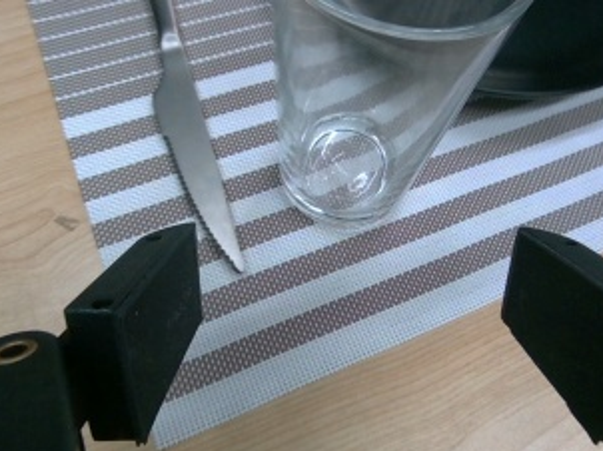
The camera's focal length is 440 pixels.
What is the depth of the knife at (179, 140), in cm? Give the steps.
True size ≈ 1.9 cm
Endpoints: (165, 144), (206, 133)
Size in pixels = √((206 − 165)² + (144 − 133)²) = 42 px
Distance from the camera = focal length × true size / size in pixels = 440 × 1.9 / 42 = 19.9 cm
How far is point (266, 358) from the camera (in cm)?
16.8
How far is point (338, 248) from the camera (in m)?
0.185
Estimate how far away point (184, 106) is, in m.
0.202
